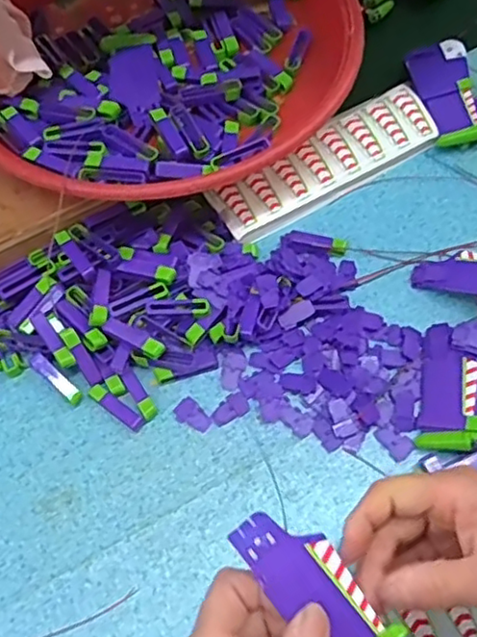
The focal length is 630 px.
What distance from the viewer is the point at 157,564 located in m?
0.402

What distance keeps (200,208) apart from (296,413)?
17.8 centimetres

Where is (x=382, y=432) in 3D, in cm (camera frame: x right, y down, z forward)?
(9.9, 7.9, 43.5)

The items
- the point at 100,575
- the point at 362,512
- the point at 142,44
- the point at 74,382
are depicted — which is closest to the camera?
the point at 362,512

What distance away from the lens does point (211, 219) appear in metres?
0.501

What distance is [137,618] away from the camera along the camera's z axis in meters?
0.389

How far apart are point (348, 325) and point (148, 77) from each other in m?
0.242

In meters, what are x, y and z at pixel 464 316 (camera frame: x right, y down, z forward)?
(0.168, -0.002, 0.466)

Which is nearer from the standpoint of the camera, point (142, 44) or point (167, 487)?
point (167, 487)

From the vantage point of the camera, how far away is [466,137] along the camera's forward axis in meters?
0.521

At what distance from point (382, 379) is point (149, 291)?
0.177 metres

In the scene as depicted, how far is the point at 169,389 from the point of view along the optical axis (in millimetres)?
451

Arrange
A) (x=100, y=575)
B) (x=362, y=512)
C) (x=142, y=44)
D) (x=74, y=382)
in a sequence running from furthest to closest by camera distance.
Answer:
(x=142, y=44), (x=74, y=382), (x=100, y=575), (x=362, y=512)

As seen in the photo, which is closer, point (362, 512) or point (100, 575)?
point (362, 512)

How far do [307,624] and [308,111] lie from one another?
334mm

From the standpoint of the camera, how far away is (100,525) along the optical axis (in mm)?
414

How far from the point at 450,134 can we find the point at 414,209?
74 mm

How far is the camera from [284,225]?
498mm

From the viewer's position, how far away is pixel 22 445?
439 mm

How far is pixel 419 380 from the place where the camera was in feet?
1.451

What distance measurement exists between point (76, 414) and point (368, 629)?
0.247 metres

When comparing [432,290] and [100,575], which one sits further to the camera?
[432,290]

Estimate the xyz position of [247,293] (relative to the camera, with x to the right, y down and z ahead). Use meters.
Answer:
(0.007, -0.018, 0.454)
